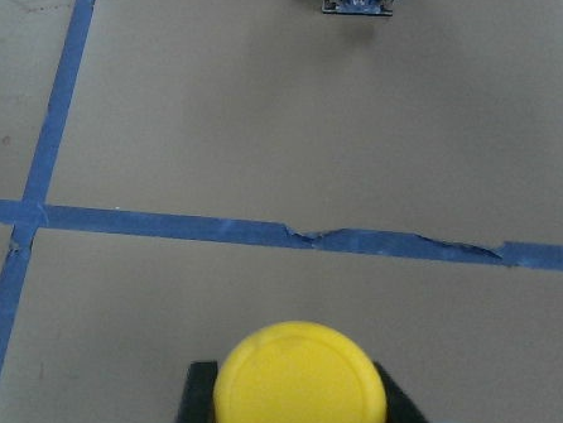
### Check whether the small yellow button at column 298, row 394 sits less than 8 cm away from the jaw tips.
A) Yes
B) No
A

